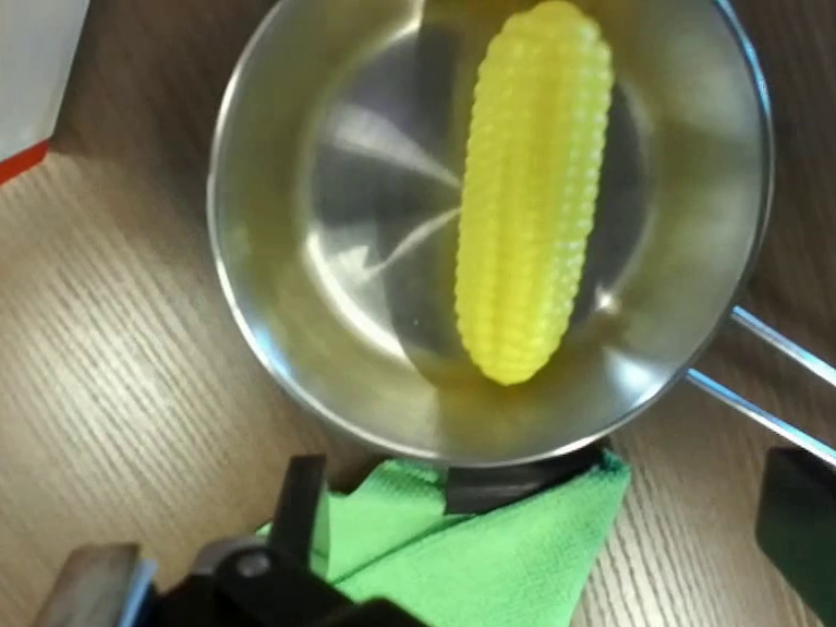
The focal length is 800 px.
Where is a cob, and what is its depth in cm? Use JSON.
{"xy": [534, 195], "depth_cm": 18.6}
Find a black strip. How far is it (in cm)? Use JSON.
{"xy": [511, 487], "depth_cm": 23.9}
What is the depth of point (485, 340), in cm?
20.6
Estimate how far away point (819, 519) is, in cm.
14.0
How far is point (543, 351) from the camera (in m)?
0.208
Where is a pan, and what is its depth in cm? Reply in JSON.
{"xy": [277, 251], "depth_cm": 20.3}
